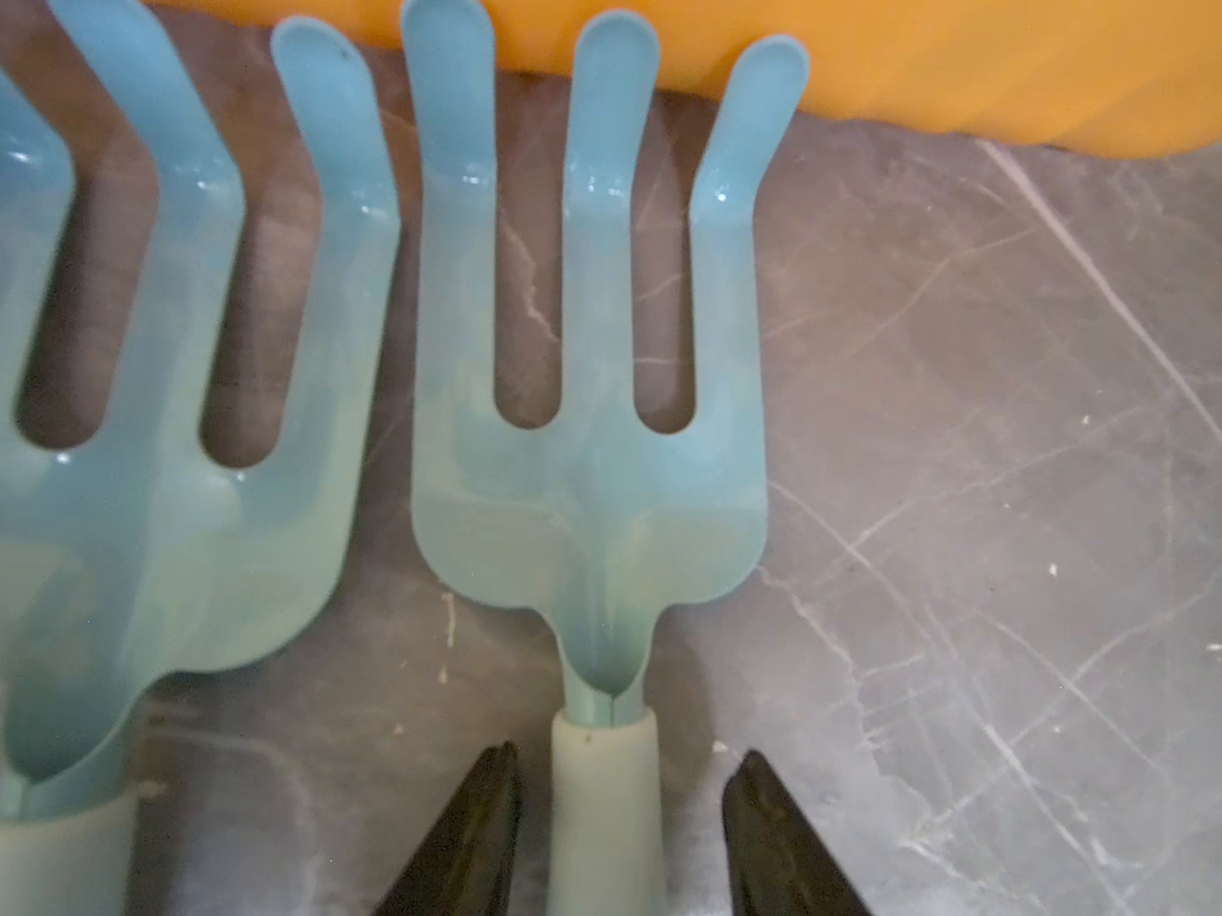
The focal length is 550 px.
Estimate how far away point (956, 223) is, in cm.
12.7
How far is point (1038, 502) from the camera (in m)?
0.12
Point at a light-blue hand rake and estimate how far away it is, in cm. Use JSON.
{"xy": [593, 520], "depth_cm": 9.9}
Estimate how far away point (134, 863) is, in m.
0.09
